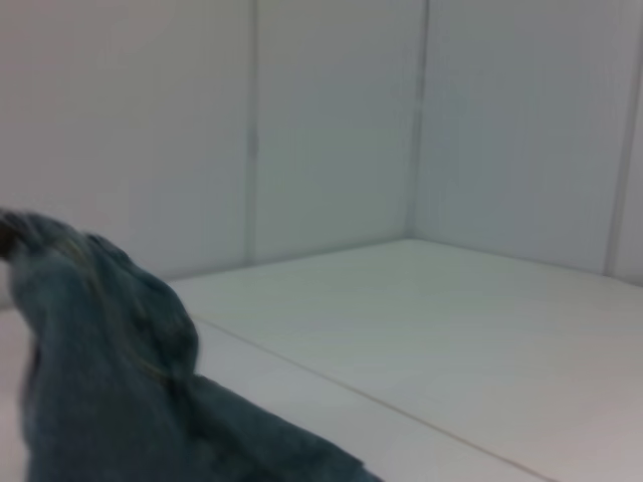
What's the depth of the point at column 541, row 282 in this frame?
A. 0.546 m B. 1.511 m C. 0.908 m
C
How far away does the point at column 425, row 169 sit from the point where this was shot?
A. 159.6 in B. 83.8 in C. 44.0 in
C
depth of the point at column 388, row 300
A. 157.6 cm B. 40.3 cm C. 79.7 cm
C
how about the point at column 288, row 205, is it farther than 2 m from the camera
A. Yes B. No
B
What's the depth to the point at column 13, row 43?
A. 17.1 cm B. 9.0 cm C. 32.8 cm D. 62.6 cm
D
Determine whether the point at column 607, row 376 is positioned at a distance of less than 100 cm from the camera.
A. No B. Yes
B
